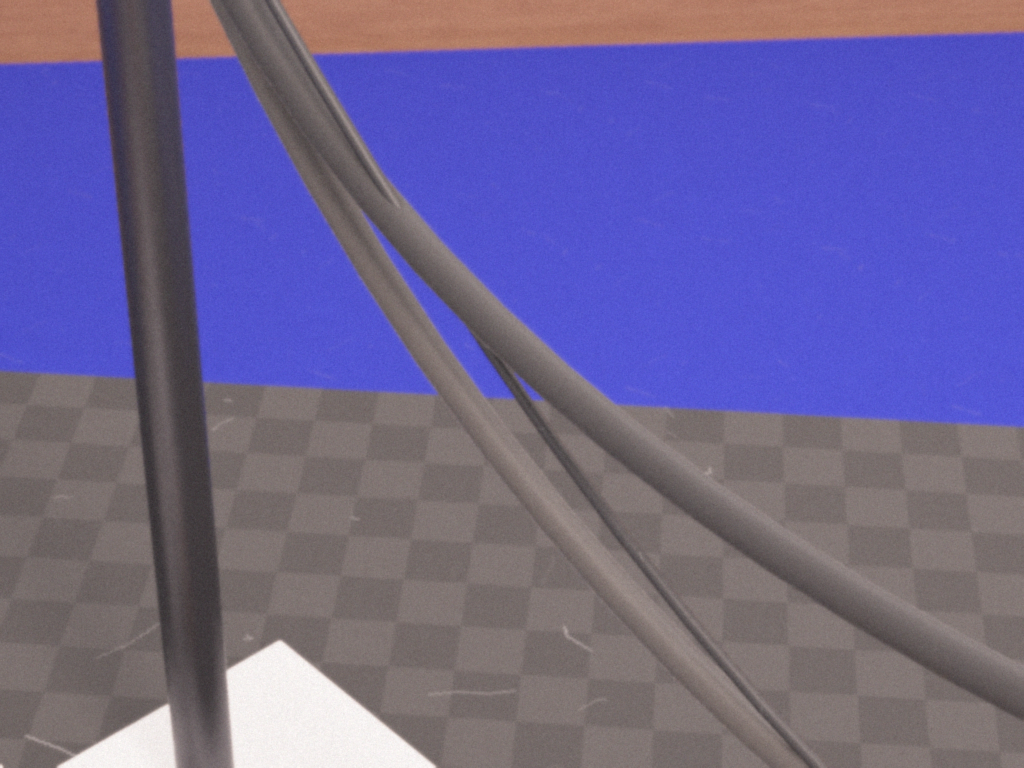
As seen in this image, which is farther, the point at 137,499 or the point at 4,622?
the point at 137,499

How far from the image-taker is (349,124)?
527mm

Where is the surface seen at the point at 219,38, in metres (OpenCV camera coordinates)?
(-0.394, -0.465, 3.130)

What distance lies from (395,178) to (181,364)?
227.4 centimetres

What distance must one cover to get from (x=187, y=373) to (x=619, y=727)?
23.1cm

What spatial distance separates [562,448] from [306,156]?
0.093 metres

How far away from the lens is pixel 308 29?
10.281ft

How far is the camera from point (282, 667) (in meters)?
0.790

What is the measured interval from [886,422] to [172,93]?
42.6 cm

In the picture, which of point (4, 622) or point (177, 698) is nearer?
point (177, 698)

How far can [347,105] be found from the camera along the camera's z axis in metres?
3.042

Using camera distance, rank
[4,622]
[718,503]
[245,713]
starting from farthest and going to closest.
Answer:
[4,622] > [245,713] > [718,503]

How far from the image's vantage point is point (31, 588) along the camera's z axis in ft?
2.769

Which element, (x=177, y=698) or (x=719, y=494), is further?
(x=177, y=698)

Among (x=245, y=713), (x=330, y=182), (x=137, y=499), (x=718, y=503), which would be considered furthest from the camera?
(x=137, y=499)

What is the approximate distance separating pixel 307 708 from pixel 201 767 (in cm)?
6.1

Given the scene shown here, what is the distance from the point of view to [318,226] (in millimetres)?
2800

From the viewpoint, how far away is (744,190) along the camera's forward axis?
9.443 feet

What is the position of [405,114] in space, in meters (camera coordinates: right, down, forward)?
(-0.139, -0.350, 3.024)

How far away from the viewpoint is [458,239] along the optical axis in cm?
277.9

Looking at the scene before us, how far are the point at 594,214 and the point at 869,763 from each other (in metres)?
2.079

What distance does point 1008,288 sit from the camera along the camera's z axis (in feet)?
8.877

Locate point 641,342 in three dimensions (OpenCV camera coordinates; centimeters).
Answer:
(14.5, -4.7, 260.8)
